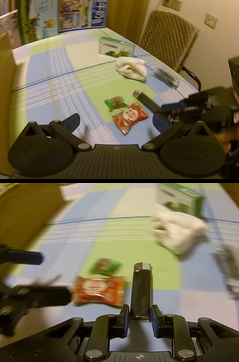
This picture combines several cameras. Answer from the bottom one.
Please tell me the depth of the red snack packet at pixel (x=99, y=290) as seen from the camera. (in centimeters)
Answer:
Maybe 18.7 cm.
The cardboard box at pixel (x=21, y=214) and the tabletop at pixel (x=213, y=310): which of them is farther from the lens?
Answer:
The cardboard box sits farther back.
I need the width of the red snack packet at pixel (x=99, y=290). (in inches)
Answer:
Maybe 1.3 in.
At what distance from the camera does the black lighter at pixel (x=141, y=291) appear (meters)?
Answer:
That's 0.158 m.
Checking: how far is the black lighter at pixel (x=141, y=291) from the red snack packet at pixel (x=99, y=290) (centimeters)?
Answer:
Roughly 5.9 cm in a straight line.
